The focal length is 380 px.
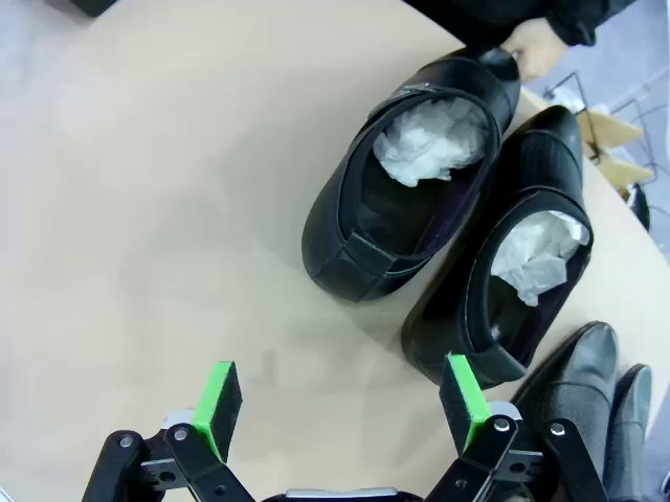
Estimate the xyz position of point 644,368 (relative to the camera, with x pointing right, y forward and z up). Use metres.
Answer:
(0.302, 0.270, -0.106)

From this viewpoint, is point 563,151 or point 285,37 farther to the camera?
point 285,37

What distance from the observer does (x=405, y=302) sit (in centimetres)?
26.8

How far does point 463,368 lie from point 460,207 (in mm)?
110

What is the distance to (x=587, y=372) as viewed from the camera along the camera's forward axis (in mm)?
248

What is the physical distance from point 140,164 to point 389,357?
231mm

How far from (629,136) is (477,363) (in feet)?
4.834

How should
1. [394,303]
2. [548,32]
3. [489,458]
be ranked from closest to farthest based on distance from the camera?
[489,458]
[394,303]
[548,32]

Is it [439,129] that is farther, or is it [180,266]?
[180,266]

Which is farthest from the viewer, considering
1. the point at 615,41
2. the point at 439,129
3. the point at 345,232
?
the point at 615,41

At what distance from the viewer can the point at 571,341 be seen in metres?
0.273

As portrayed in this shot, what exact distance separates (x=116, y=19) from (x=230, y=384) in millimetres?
349

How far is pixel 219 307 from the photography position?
0.810 feet

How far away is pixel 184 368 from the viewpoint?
9.32 inches

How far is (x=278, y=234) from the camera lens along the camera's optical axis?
0.261 meters

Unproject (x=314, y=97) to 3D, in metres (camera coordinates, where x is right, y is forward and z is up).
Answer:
(-0.016, 0.281, 0.128)

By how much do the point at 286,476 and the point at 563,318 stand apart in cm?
26.2

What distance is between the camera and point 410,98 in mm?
194

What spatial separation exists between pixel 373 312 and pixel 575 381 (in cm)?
17.3

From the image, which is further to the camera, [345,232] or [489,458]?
[345,232]

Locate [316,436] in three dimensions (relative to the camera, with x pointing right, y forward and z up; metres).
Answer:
(-0.013, 0.244, -0.123)

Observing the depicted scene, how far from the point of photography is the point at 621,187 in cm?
120.3

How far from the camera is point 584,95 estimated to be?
51.74 inches
